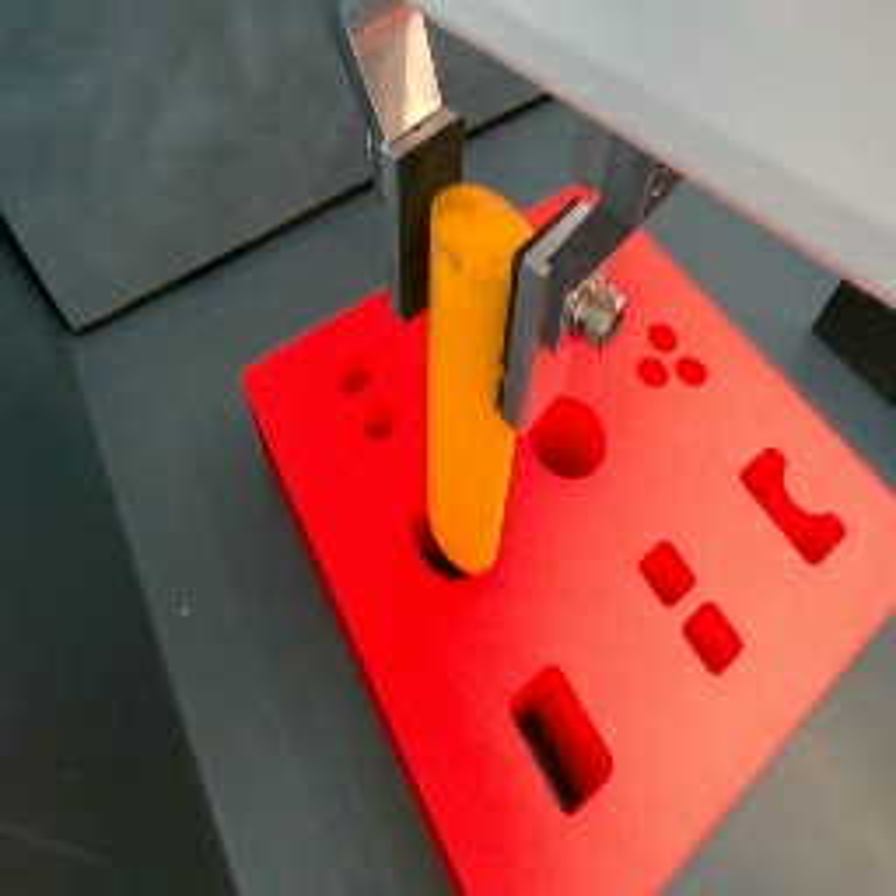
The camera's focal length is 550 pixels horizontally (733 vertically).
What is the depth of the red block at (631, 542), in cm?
24.2
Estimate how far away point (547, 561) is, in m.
0.226
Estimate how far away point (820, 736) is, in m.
0.248
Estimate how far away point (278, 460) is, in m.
0.245
